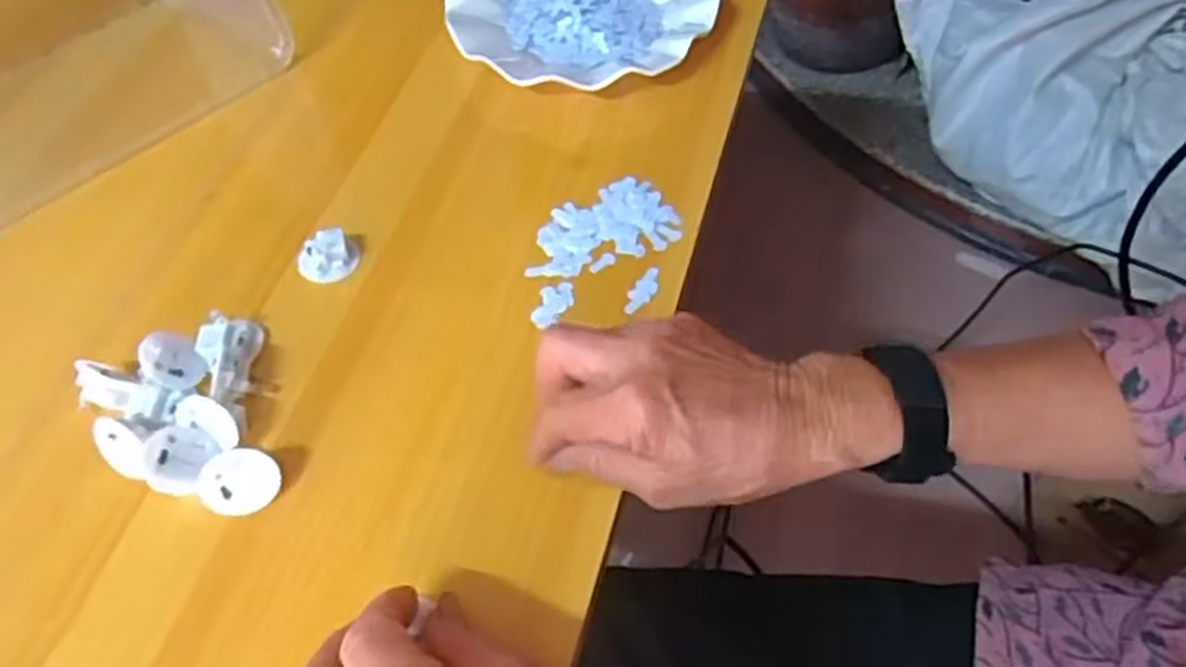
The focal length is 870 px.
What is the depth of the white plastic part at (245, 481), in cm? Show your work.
Endpoints: (197, 483), (282, 483)
Physical span ~ 4.0 cm
Span in pixels = 282 - 197 = 85 px
Depth = focal length * physical span / span in pixels = 870 * 4.0 / 85 = 40.9 cm
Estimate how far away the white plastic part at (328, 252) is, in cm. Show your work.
Endpoints: (296, 255), (362, 255)
Physical span ~ 3.7 cm
Span in pixels = 362 - 296 = 66 px
Depth = focal length * physical span / span in pixels = 870 * 3.7 / 66 = 48.8 cm
